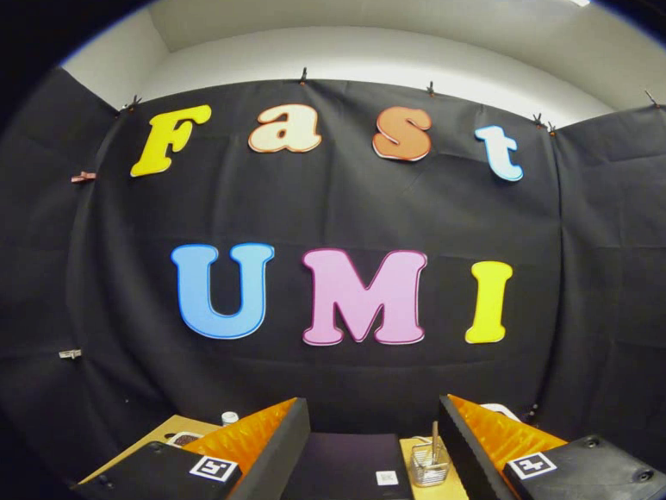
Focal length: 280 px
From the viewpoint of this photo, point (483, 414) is 4 inches away.
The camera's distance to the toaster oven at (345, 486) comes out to 11 inches.
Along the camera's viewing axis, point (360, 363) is 31 inches out.
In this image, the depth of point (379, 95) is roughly 37 inches.
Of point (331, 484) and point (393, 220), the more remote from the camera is point (393, 220).
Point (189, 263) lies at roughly 32 inches from the camera.
